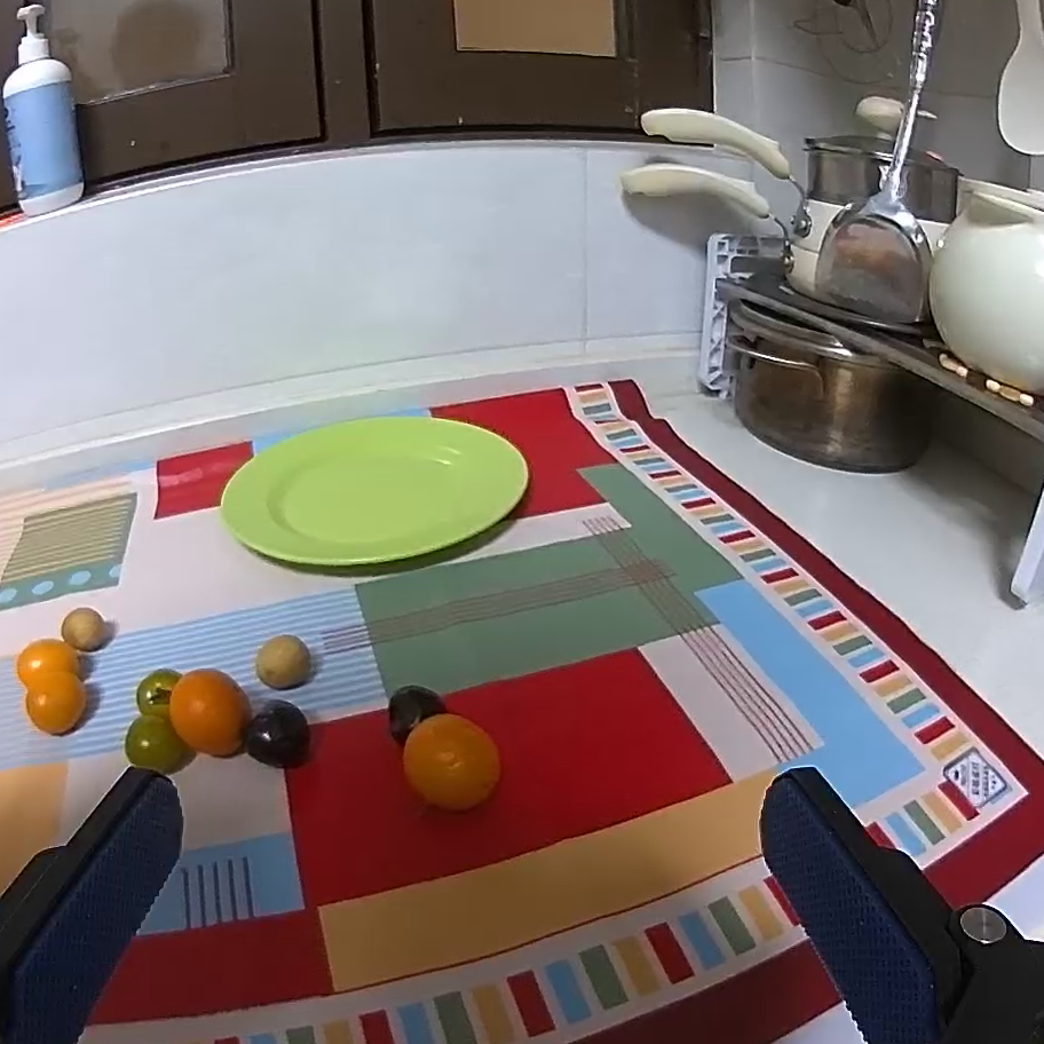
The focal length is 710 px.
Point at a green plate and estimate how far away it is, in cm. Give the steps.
Position in the image: (381, 490)
Opposite edges: (221, 513), (527, 469)
Size in the image = sqrt((527 - 221)^2 + (513 - 469)^2) = 309 px
Actual size ≈ 21.4 cm
Distance = focal length * actual size / size in the image = 710 * 21.4 / 309 = 49.2 cm
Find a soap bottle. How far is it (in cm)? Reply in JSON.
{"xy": [38, 92], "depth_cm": 37.5}
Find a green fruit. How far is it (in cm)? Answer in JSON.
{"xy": [152, 696], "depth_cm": 30.7}
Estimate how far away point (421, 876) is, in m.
0.251
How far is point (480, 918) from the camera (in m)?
0.235
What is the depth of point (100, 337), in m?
0.498
